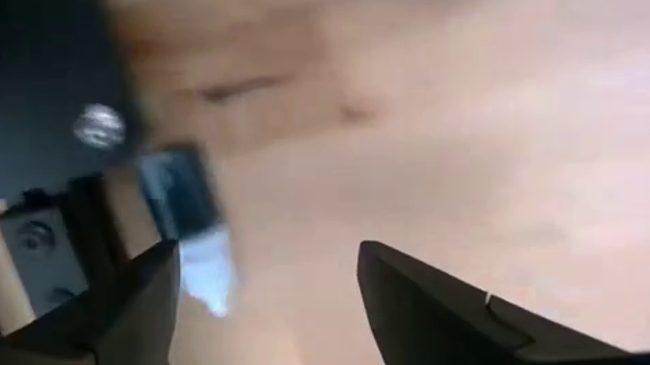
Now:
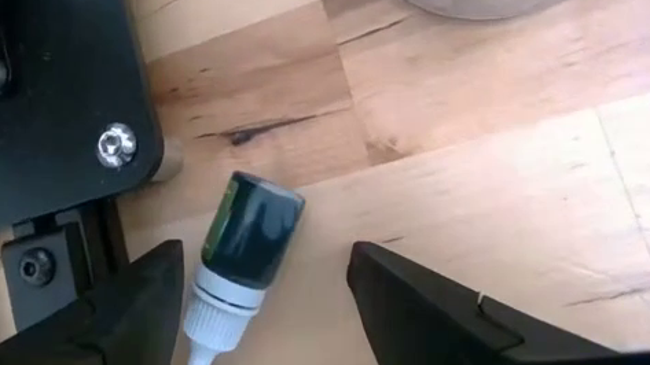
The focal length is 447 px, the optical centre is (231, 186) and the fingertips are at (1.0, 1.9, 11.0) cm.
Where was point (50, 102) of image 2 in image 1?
[26, 77]
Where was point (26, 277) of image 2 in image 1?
[29, 250]
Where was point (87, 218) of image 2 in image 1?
[75, 187]
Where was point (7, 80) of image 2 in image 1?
out of view
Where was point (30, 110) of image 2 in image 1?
[2, 83]
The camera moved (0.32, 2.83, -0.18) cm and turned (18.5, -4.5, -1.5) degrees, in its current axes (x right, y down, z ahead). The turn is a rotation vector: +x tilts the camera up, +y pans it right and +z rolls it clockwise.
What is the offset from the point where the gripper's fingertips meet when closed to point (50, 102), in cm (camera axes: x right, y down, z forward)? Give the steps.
Match in image 1: (26, 77)
Lens distortion: small
Without the rotation = (26, 77) rotated by (-18.5, 4.5, 1.5) degrees = (73, 220)
Disparity in y = 220 - 102 = 118 px
Pixels from centre = 220 - 186 = 34 px
Depth = (focal length * move down - pixels from centre * move ahead) / disparity = (447 * 2.83 - 34 * (-0.18)) / 118 = (1265.01 - (-6.12)) / 118 = 1271.13 / 118 = 10.8 cm
Right of the camera = (x - centre x) * depth / focal length = (50 - 231) * 10.8 / 447 = -4.4 cm
Down from the camera = (y - centre y) * depth / focal length = (102 - 186) * 10.8 / 447 = -2.0 cm
From the fingertips = (right, down, depth) - fingertips = (-4.4, -2.0, 10.8) - (1.0, 1.9, 11.0) = (-5.4, -3.9, -0.2) cm
Would closing now pinch that exact spot? no
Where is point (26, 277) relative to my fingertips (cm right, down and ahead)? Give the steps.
Match in image 1: (29, 250)
Lens distortion: small
Without the rotation = (29, 250) rotated by (-18.5, 4.5, 1.5) degrees = (48, 400)
Disparity in y = 400 - 277 = 123 px
Pixels from centre = 400 - 186 = 214 px
Depth = (focal length * move down - pixels from centre * move ahead) / disparity = (447 * 2.83 - 214 * (-0.18)) / 123 = (1265.01 - (-38.52)) / 123 = 1303.53 / 123 = 10.6 cm
Right of the camera = (x - centre x) * depth / focal length = (26 - 231) * 10.6 / 447 = -4.9 cm
Down from the camera = (y - centre y) * depth / focal length = (277 - 186) * 10.6 / 447 = 2.2 cm
From the fingertips = (right, down, depth) - fingertips = (-4.9, 2.2, 10.6) - (1.0, 1.9, 11.0) = (-5.9, 0.3, -0.4) cm
Would closing now pinch that exact spot? no
